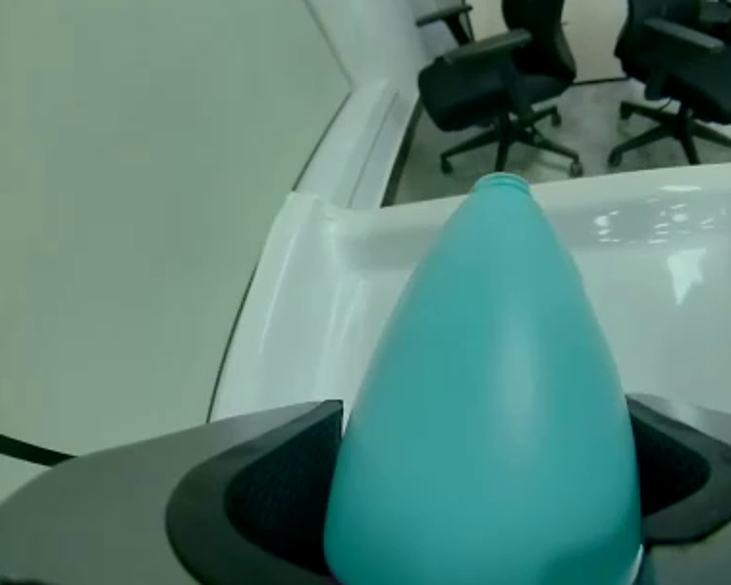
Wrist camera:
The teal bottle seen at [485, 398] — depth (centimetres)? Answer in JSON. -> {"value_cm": 6.6}
